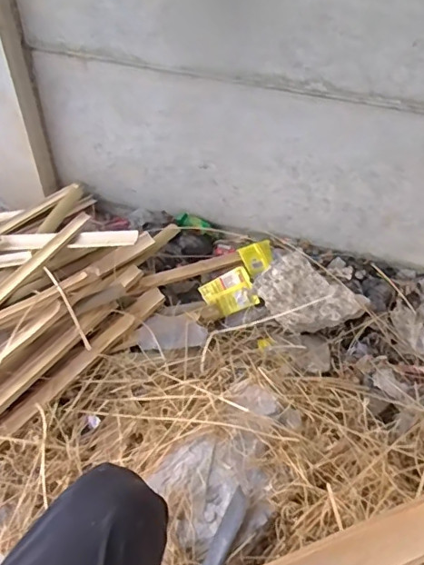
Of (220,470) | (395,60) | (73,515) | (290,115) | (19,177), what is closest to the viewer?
(73,515)

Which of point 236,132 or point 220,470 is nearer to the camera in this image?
point 220,470

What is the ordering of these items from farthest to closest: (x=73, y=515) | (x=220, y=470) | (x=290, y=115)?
(x=290, y=115), (x=220, y=470), (x=73, y=515)

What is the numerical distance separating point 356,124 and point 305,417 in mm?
600

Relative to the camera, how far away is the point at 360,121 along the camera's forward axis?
1.028m

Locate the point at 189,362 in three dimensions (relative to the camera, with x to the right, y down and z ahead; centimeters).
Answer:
(-4.6, 16.5, 103.6)

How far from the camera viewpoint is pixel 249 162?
1.175 meters

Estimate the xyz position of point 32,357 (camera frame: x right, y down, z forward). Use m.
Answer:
(-0.353, 0.148, 1.003)

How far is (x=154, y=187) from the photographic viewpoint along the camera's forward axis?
129.6 cm

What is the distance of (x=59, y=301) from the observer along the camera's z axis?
3.343 ft

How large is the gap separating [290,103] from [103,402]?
705mm

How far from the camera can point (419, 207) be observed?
111.2 cm

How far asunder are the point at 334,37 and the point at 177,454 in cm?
80.7

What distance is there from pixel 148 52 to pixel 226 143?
0.816 feet

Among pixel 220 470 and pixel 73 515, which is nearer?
pixel 73 515

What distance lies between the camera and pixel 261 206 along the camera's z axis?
1245 millimetres

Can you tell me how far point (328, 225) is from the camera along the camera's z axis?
4.024ft

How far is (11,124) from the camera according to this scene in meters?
1.236

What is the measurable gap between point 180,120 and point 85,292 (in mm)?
431

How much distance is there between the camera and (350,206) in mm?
1169

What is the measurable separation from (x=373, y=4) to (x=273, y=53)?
0.192 meters

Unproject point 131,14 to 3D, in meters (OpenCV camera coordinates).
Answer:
(-0.160, -0.531, 1.019)

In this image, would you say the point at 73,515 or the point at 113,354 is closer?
the point at 73,515
